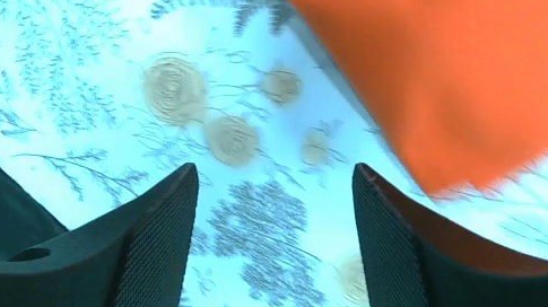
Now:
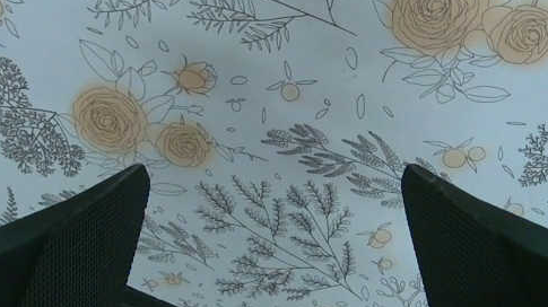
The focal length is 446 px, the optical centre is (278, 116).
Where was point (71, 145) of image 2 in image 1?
[317, 290]
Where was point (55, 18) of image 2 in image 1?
hidden
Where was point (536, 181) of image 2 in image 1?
out of view
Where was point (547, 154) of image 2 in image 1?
out of view
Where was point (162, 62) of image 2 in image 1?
hidden
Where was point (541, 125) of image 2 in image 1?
out of view
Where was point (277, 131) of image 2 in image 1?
out of view
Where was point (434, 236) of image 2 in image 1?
on the gripper
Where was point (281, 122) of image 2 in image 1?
out of view
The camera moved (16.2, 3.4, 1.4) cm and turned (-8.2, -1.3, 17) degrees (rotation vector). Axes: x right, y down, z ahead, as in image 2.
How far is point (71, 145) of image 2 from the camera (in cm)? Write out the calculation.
In image 1: (317, 290)
Lens distortion: small
Without the rotation = (317, 290) rotated by (8.2, 1.3, -17) degrees = (363, 202)
Shift in x = 363 - 71 = 292 px
Pixels from centre = 363 - 278 = 85 px
Depth = (focal length × move right - pixels from centre × move ahead) / shift = (446 × 16.2 - 85 × 1.4) / 292 = (7225.2 - 119) / 292 = 7106.2 / 292 = 24.3 cm
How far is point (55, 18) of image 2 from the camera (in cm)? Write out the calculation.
In image 1: hidden, so can't triangulate
Depth by eye ≈ 21.2 cm
